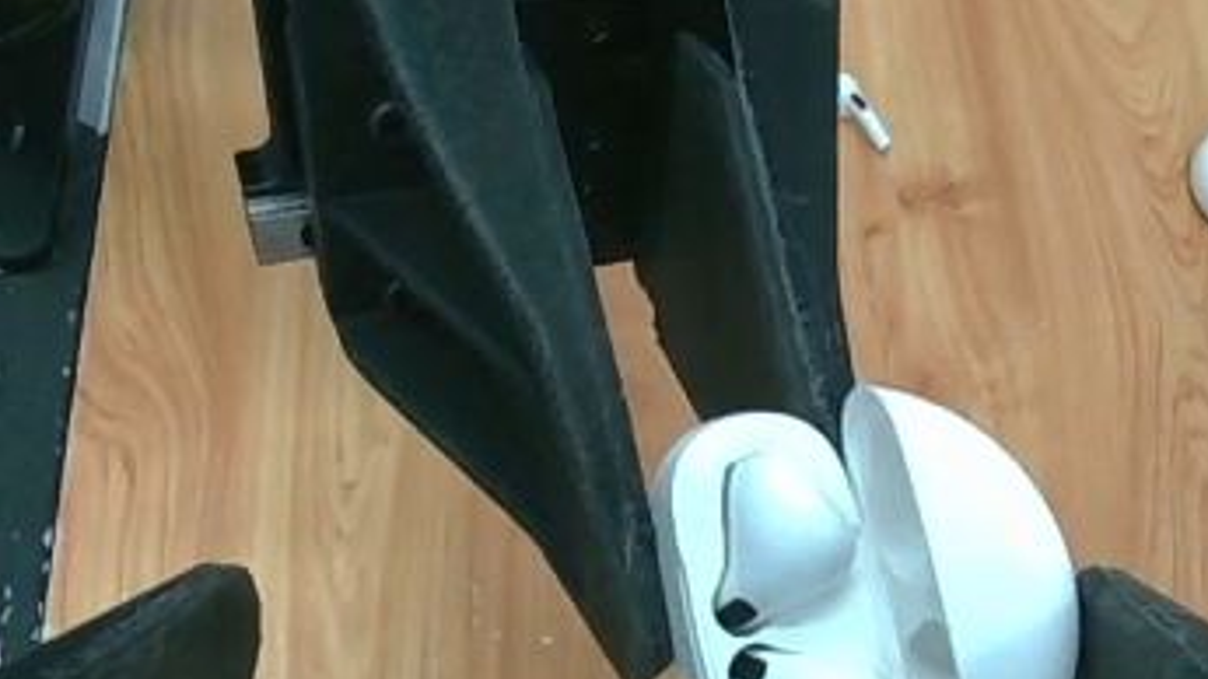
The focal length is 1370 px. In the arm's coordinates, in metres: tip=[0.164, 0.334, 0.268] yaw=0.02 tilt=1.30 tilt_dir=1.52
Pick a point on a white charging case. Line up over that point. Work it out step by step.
White charging case: at (929, 645)
Spot straight below the gripper: (642, 622)
Offset right in the image ~ 0.025 m
Offset up in the image ~ -0.007 m
Image right, in the arm's axes = (cos(yaw), sin(yaw)) = (cos(0.02), sin(0.02)) = (1.000, 0.020)
Image up, in the arm's axes = (-sin(yaw), cos(yaw)) = (-0.020, 1.000)
Move = offset right * image right + offset up * image up = 0.025 * (1.000, 0.020) + (-0.007) * (-0.020, 1.000) = (0.025, -0.007) m
Goal = tip + move = (0.164, 0.334) + (0.025, -0.007) = (0.189, 0.327) m
Distance to move = sqrt(0.025**2 + (-0.007)**2) = 0.026 m
Lined up already (within 0.02 m)? 0.026 >= 0.02, so no
